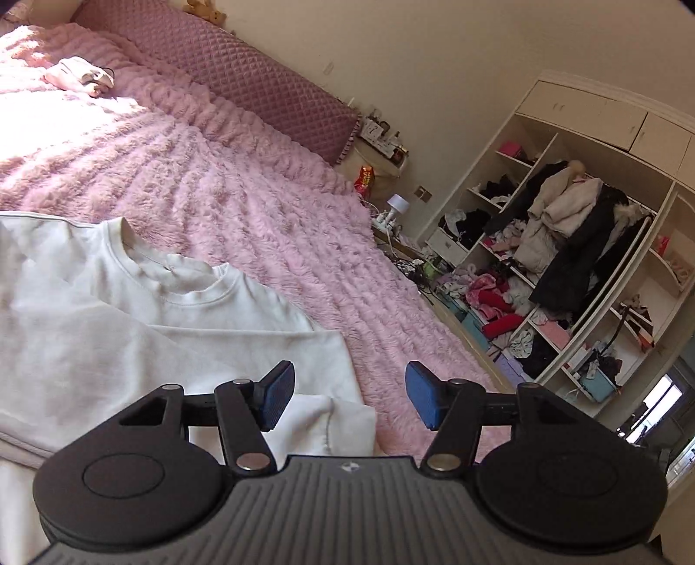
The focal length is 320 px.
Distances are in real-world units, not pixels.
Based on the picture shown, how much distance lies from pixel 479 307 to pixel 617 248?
3.662 feet

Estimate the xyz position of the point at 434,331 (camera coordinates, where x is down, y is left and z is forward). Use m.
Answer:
(0.103, -0.217, 0.804)

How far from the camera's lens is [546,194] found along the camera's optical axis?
197.8cm

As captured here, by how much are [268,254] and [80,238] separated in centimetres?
33.9

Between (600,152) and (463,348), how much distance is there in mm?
2150

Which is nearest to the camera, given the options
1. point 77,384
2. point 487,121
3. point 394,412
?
point 77,384

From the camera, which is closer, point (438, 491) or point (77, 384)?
point (438, 491)

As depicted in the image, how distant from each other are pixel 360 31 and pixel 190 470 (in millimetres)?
2441

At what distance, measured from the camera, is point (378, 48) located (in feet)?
5.894

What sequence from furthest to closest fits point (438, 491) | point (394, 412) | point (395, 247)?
point (395, 247) → point (394, 412) → point (438, 491)

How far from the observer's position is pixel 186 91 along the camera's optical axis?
120.8cm

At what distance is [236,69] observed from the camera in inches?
56.07

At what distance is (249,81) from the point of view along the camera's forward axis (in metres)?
1.490

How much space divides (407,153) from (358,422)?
2314 millimetres

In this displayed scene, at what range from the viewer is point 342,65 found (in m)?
1.822

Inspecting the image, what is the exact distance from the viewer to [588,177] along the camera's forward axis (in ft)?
6.109

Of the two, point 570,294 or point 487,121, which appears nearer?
point 570,294

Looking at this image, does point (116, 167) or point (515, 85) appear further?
point (515, 85)

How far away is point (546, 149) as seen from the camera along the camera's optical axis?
2.163 m

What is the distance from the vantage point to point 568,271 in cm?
171.2

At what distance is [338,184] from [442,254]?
1.491 metres

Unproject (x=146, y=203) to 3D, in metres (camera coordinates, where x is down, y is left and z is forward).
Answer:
(-0.138, 0.318, 0.426)

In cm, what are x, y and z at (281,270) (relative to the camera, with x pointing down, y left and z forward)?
(-3.3, 11.2, 53.5)
